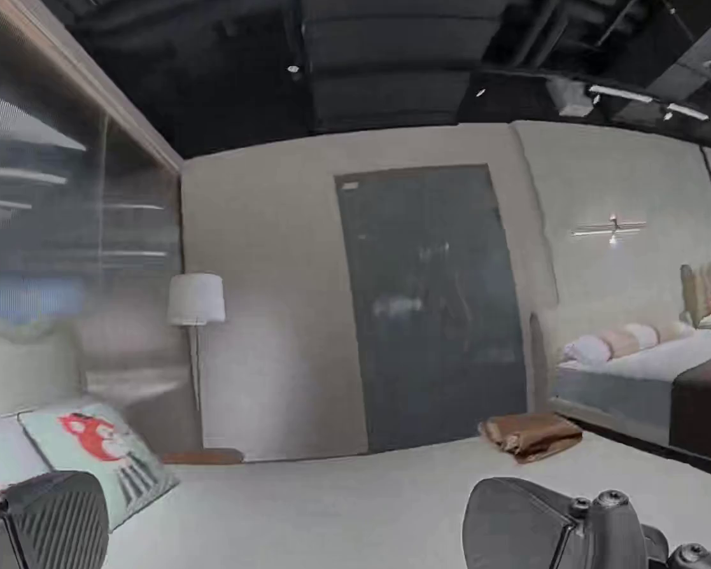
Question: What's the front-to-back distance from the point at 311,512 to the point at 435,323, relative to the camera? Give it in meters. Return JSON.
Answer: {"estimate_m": 2.15}

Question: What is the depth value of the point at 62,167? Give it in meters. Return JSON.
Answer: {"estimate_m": 1.34}

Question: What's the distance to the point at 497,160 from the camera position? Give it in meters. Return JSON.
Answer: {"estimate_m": 3.22}

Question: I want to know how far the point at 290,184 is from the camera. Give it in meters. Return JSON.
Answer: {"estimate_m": 3.05}

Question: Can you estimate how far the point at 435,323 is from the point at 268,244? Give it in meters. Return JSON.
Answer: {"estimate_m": 1.53}

